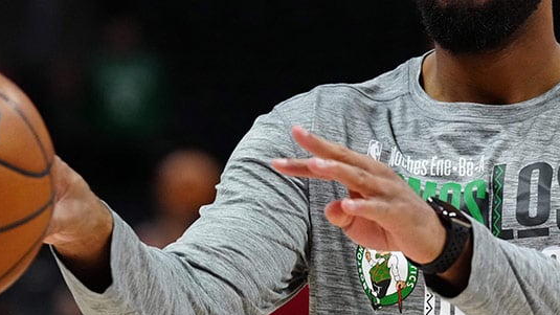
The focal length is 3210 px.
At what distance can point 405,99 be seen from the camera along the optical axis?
644 cm

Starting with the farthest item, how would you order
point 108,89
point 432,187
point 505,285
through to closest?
1. point 108,89
2. point 432,187
3. point 505,285

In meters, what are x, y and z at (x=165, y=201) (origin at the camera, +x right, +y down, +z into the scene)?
(-0.61, 0.23, 17.17)

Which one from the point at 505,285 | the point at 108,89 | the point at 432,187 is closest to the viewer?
the point at 505,285

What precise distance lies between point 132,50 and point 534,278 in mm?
20707

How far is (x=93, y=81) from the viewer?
25.5 metres

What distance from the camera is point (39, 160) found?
5131 millimetres

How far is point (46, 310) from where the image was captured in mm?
19403

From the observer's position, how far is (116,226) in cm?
526

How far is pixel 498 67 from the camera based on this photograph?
625 centimetres

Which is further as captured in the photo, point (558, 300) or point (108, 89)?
point (108, 89)

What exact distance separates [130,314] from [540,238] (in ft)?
3.19

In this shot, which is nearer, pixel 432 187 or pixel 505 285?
pixel 505 285

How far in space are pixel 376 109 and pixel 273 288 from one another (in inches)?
26.0

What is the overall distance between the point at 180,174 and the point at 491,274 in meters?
12.0

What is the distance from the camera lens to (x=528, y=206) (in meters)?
5.99

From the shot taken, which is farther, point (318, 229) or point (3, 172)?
point (318, 229)

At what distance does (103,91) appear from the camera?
25297 millimetres

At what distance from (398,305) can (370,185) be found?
119 cm

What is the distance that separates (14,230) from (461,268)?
0.72 m

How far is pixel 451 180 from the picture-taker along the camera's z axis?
20.0 ft

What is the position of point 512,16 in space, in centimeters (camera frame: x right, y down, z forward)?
(44, -27, 608)

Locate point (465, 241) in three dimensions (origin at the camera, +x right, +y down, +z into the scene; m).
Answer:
(0.28, 0.13, 4.87)
